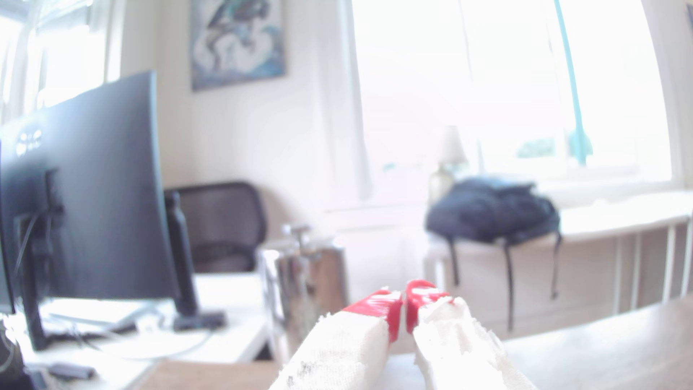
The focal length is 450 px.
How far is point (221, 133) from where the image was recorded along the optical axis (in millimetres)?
1589

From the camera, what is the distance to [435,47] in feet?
5.015

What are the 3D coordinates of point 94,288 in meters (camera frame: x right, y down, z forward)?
(-0.455, 0.143, 0.608)

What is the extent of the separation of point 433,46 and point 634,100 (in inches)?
36.10

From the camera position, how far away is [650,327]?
0.474m

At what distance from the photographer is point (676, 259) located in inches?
53.85

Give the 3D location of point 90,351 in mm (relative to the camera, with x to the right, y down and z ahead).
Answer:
(-446, 240, 549)

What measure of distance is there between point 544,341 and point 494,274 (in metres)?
0.945

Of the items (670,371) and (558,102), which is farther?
(558,102)

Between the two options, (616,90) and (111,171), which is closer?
(111,171)

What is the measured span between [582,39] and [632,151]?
517mm

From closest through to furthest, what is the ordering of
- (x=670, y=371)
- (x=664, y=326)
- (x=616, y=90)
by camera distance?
1. (x=670, y=371)
2. (x=664, y=326)
3. (x=616, y=90)

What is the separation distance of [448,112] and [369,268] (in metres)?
0.640

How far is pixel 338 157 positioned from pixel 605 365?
128.3 centimetres

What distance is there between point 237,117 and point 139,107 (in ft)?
3.338

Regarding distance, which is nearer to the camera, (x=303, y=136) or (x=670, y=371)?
(x=670, y=371)

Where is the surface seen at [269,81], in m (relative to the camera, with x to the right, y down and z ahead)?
(-0.346, -0.450, 1.559)

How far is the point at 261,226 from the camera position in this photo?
159.1 cm

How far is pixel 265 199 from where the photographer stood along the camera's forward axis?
5.303 feet

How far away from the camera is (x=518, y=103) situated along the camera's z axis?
155.6cm

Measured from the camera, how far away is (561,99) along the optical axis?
1.542 metres

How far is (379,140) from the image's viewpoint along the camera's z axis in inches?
62.30

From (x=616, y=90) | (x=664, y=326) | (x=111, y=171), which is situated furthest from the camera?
(x=616, y=90)
